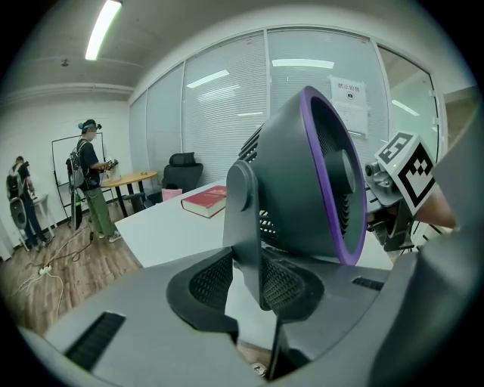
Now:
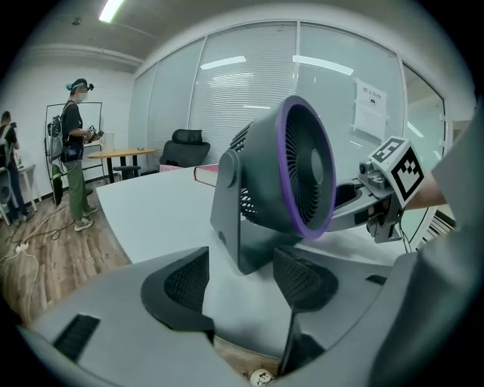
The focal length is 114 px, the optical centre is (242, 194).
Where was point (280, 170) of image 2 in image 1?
moved
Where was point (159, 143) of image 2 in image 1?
[160, 163]
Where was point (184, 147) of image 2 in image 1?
[181, 170]
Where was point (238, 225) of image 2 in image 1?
moved
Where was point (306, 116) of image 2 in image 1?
moved
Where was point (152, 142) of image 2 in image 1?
[154, 164]
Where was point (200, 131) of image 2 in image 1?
[193, 154]
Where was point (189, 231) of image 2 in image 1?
[172, 248]
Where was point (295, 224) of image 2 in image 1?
moved
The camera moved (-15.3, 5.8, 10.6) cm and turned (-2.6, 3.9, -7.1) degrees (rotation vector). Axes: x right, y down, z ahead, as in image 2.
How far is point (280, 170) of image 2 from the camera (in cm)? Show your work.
Same point in image 1: it moved, so can't triangulate
Estimated depth ≈ 7.1 cm
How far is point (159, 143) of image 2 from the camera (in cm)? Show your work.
Same point in image 1: (160, 163)
Lens distortion: too large to triangulate
Estimated depth ≈ 144.3 cm
